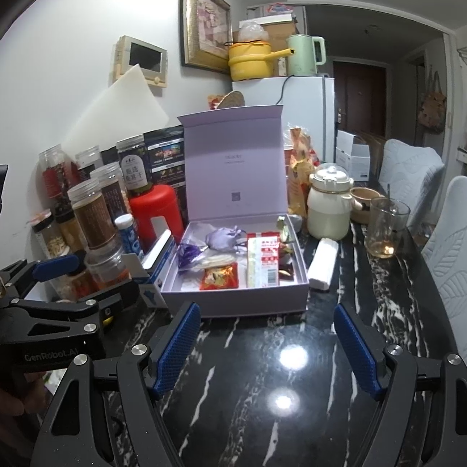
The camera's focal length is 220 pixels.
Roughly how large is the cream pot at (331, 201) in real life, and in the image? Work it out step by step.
Real size ≈ 15.8 cm
Opposite edges: (331, 239), (338, 165)
Size in the image = √((338 − 331)² + (239 − 165)²) = 74 px
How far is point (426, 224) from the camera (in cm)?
152.4
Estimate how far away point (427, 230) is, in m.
1.458
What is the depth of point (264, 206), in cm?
48.0
